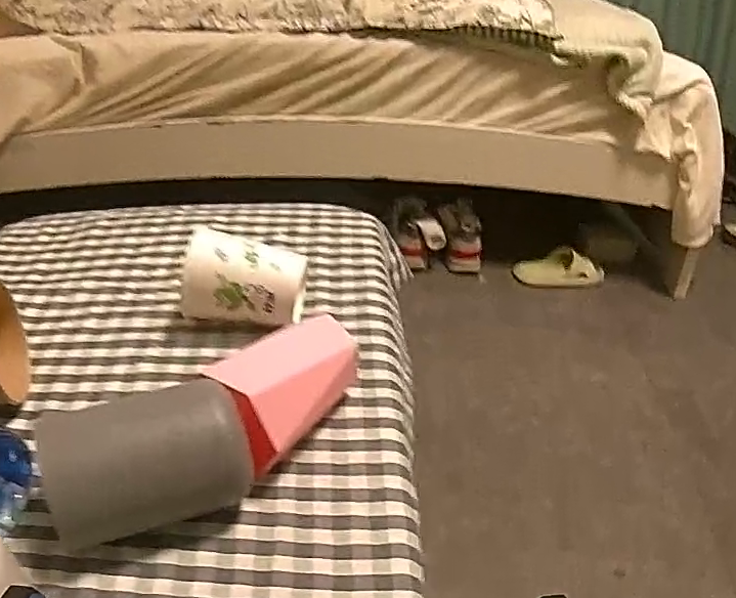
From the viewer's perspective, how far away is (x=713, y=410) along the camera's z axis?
1197 mm

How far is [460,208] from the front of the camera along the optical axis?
5.127 feet

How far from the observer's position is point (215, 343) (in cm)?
44.3

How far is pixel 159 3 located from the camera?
1.350 m

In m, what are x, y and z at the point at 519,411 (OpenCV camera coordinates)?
(0.286, 0.201, 1.150)

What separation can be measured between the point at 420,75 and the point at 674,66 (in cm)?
60.6

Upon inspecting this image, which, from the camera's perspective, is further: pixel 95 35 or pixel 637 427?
pixel 95 35

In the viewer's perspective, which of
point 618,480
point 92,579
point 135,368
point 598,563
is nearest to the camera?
point 92,579

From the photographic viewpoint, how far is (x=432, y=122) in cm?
132.5

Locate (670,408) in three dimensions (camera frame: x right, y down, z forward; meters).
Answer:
(0.634, 0.197, 1.192)

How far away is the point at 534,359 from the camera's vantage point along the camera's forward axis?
50.72 inches

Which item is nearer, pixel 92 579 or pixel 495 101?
pixel 92 579

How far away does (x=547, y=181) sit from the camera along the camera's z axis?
1393mm

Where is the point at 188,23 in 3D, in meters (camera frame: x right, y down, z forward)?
(-0.375, -0.637, 1.290)

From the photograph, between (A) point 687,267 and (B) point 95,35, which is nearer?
(B) point 95,35

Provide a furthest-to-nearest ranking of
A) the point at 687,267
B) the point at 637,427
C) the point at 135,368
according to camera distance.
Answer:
the point at 687,267, the point at 637,427, the point at 135,368

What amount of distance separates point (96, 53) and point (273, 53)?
391 millimetres

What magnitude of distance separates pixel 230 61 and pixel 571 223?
104.9 centimetres

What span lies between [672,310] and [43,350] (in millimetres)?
1493

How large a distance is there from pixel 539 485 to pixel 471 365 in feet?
1.051

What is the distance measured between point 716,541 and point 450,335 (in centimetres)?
68.0

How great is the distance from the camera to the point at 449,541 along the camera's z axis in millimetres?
897

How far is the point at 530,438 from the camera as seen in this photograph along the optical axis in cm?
109.4
